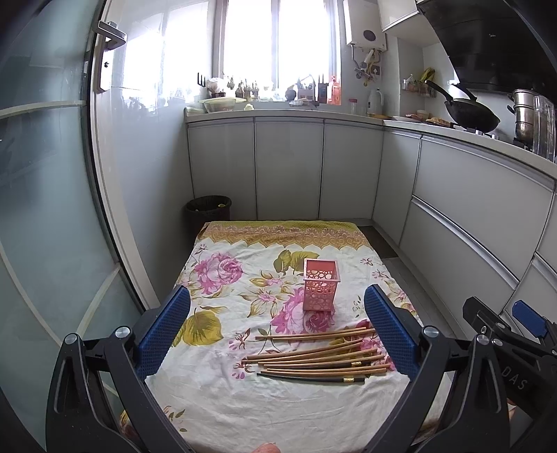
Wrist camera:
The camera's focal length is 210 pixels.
Query: Could you estimate how far the surface at (122,230) is from the camera?
[A] 404mm
[B] 599mm
Result: A
Query: what is distance of the surface at (244,109) to the camera
[A] 200mm
[B] 714mm
[C] 1350mm
[D] 378mm
Result: C
Query: Estimate the camera's range to the surface at (358,128).
[A] 563mm
[B] 135mm
[C] 276mm
[D] 1150mm
Result: D
Query: How much farther from the camera is the surface at (246,63) than the surface at (343,386)?
[A] 754mm
[B] 1158mm
[C] 1779mm
Result: B
Query: If I'm looking through this camera, how far away is the surface at (404,177)?
[A] 2092mm
[B] 492mm
[C] 1015mm
Result: C
